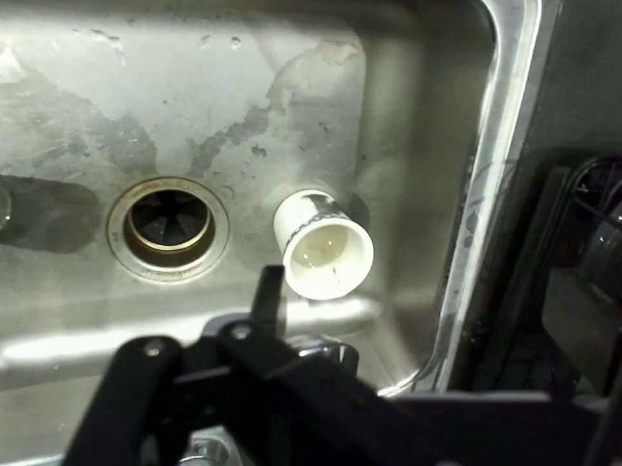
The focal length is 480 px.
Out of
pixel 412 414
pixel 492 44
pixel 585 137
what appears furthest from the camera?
pixel 585 137

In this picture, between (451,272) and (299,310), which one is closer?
(451,272)

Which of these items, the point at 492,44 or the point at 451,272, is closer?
the point at 492,44

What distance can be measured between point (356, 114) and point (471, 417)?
0.396 m

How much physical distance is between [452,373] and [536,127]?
241 millimetres

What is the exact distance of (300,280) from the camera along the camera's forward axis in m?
0.435

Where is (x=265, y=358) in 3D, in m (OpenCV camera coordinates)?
(-0.010, 0.027, 0.103)

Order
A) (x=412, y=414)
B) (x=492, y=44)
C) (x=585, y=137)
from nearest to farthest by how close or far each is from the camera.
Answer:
(x=412, y=414) < (x=492, y=44) < (x=585, y=137)

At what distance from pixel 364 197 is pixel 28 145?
11.92 inches

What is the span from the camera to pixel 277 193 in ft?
1.558

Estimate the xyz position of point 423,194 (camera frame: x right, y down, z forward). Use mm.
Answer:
(104, -36, 436)

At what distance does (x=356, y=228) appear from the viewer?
0.418 m

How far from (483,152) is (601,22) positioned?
0.427 feet

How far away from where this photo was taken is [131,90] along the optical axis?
39.7cm

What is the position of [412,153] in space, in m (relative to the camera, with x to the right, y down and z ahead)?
(0.097, -0.077, 0.450)

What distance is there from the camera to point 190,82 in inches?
15.97

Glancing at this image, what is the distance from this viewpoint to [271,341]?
0.111m

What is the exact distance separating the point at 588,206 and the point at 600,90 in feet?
0.307

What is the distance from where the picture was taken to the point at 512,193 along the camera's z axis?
1.258 ft

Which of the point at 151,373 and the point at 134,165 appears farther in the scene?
the point at 134,165

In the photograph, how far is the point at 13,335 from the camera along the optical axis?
468mm

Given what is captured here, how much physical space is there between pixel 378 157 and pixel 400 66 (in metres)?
0.090

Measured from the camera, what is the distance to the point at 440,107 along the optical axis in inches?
15.64
